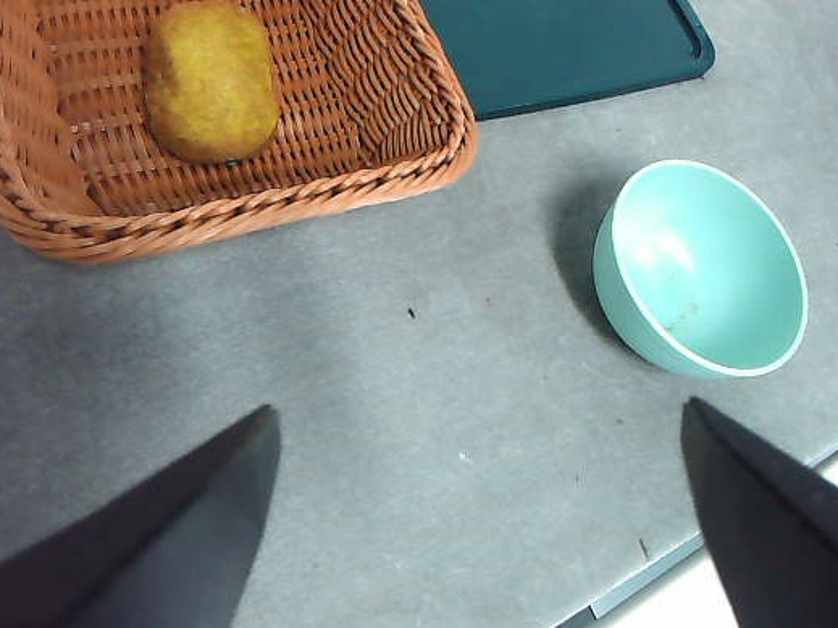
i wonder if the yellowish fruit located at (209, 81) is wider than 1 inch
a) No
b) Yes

b

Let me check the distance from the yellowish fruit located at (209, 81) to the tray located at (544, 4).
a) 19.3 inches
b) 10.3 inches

b

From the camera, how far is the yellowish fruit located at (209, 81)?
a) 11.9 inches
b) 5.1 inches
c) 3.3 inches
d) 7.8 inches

a

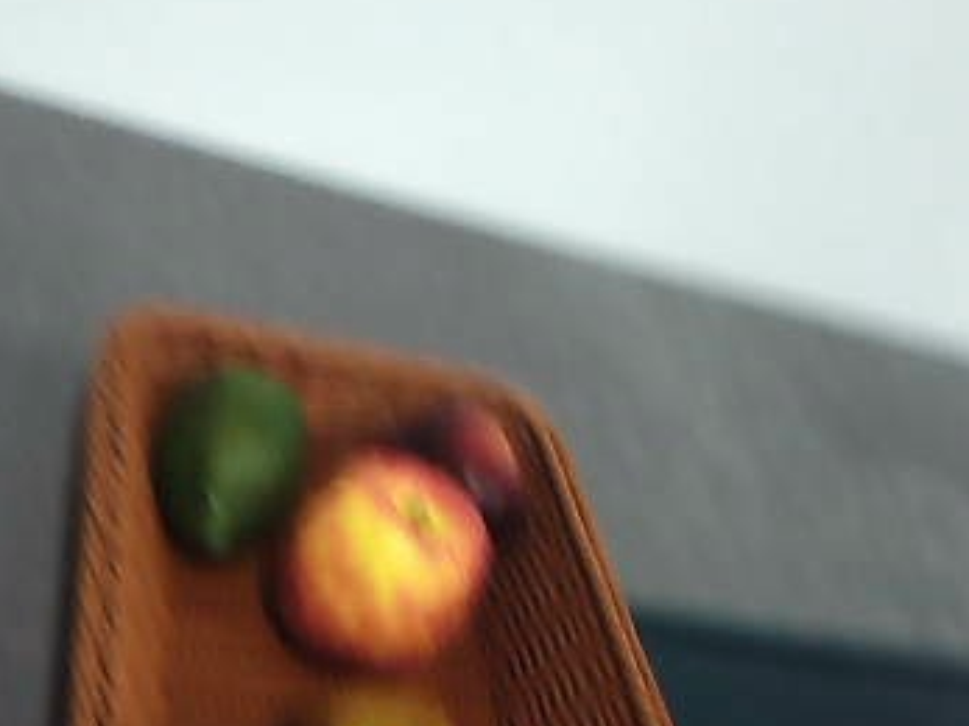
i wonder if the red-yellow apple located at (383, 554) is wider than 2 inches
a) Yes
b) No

a

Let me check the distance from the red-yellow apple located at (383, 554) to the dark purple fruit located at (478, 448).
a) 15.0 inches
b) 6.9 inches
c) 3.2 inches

c

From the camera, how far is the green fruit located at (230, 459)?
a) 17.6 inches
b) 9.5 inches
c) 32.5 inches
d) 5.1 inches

a

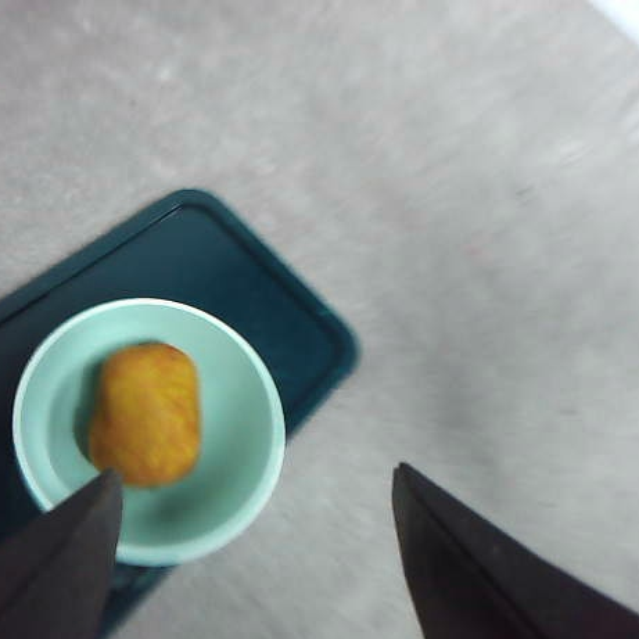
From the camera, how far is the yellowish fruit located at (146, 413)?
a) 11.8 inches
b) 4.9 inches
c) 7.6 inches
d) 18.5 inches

a

